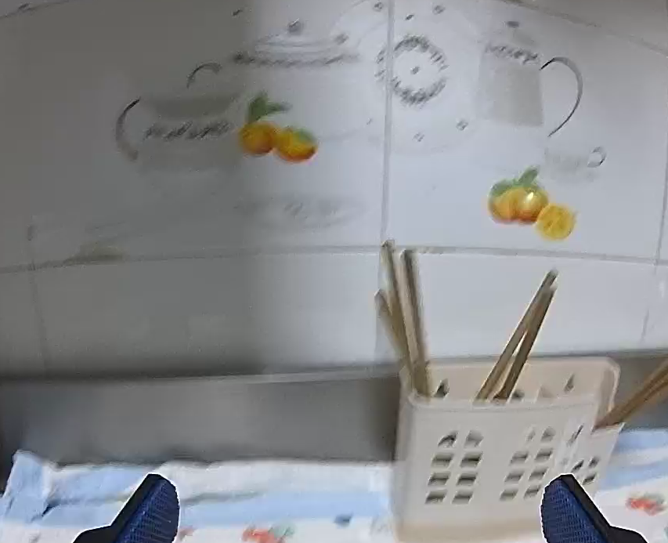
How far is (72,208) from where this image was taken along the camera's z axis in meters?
0.38

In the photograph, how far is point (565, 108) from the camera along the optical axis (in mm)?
417

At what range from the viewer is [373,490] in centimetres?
41.4

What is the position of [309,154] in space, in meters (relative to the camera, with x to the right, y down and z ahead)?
(-0.021, -0.100, 0.403)

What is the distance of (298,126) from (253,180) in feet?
0.20

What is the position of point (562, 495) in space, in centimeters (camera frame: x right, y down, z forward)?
(5.2, 4.9, 9.2)

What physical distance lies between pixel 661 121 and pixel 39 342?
0.69m

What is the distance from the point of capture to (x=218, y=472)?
1.310 ft

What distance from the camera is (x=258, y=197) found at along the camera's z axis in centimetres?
40.6

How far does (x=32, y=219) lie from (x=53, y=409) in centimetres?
17.9

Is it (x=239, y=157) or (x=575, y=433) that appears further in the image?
(x=239, y=157)

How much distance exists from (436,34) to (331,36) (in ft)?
0.30

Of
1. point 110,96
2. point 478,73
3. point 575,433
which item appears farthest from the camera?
point 478,73

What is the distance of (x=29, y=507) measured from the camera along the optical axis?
35.3cm

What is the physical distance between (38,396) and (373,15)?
0.46 meters

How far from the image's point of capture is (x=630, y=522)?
0.35 metres

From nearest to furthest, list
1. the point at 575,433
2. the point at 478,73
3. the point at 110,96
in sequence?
the point at 575,433, the point at 110,96, the point at 478,73

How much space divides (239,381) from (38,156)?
0.913 feet

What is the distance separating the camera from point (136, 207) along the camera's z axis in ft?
1.29

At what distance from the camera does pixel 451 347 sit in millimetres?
459

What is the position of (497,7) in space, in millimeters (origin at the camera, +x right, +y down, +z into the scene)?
(147, -255, 388)

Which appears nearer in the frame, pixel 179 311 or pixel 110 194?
pixel 110 194
